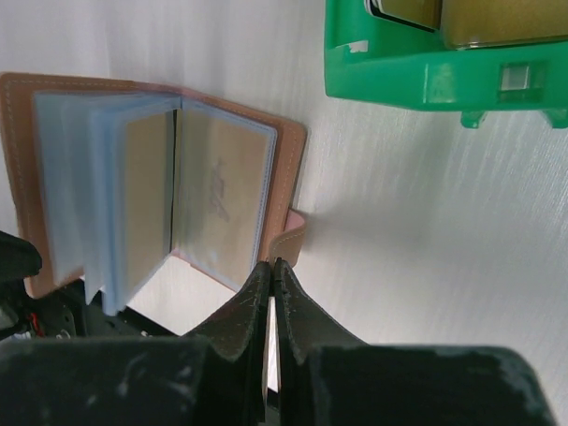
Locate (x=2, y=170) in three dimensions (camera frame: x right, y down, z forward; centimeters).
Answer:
(-25.2, -3.8, 32.5)

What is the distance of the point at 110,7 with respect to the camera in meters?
0.204

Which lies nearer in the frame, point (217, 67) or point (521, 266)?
point (521, 266)

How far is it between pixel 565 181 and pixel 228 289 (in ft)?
0.567

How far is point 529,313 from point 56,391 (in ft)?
0.534

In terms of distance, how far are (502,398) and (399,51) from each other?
105 mm

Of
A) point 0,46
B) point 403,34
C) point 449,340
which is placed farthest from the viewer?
point 0,46

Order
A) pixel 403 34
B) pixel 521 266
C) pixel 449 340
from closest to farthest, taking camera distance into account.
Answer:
1. pixel 403 34
2. pixel 521 266
3. pixel 449 340

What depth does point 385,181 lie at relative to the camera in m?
0.156

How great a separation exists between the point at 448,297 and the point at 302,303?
88 mm

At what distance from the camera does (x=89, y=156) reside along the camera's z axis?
0.154m

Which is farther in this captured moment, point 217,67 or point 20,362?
point 217,67

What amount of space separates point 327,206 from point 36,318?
34.7cm

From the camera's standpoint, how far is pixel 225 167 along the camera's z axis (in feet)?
0.601

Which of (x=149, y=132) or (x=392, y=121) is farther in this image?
(x=149, y=132)

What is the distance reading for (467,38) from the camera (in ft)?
0.379

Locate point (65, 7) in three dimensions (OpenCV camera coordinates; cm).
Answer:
(-13.2, -12.5, 22.2)

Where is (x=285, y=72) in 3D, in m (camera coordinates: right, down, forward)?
(0.001, -0.062, 0.164)

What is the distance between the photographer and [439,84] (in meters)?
0.068

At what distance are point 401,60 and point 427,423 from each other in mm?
67

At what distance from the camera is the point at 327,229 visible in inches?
6.95

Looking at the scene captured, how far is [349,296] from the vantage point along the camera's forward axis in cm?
18.1

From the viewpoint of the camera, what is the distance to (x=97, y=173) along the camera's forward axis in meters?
0.153
